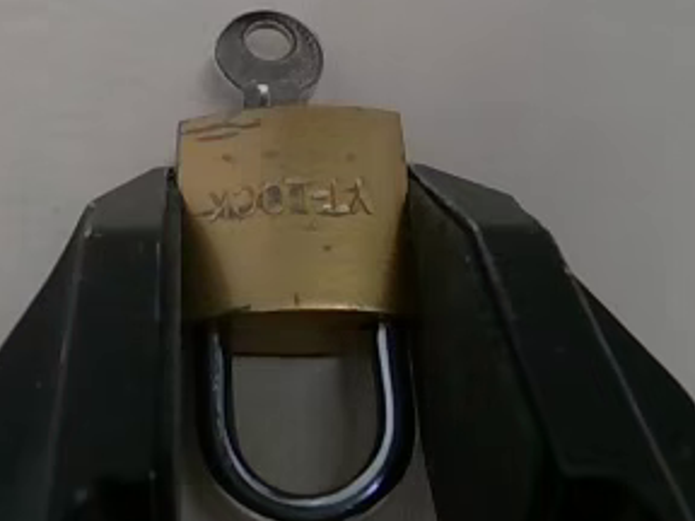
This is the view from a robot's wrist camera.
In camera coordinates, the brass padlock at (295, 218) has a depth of 9.4 centimetres.
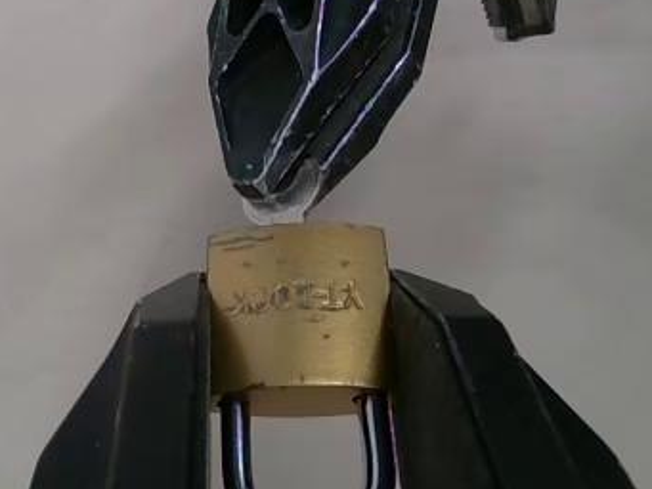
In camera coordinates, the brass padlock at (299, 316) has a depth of 8.6 centimetres.
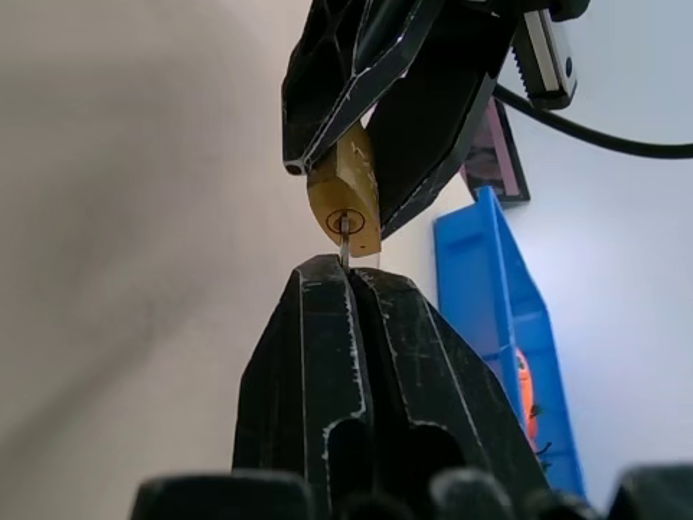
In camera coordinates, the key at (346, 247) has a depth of 11.7 centimetres.
